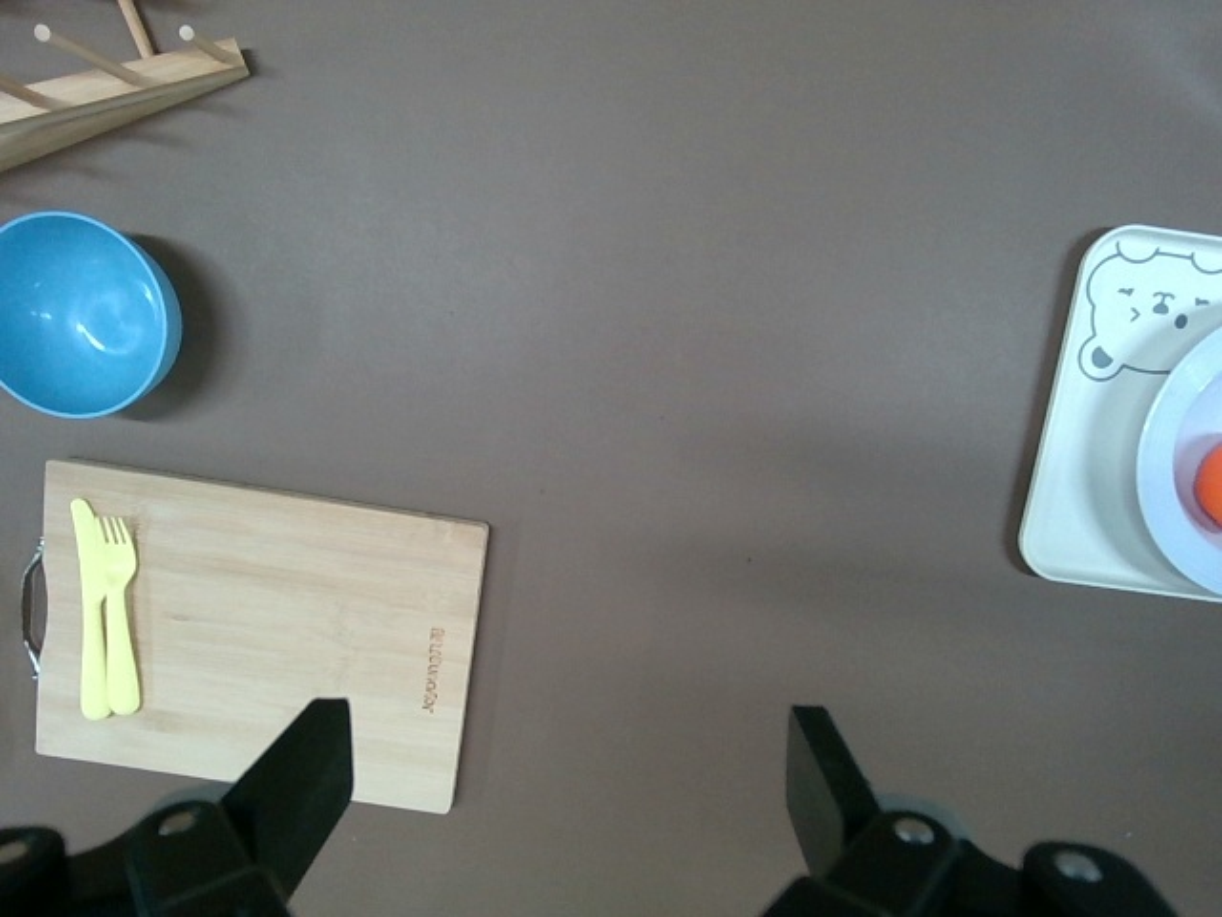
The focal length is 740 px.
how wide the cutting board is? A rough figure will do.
13 in.

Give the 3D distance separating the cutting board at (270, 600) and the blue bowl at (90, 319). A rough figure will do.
9 in.

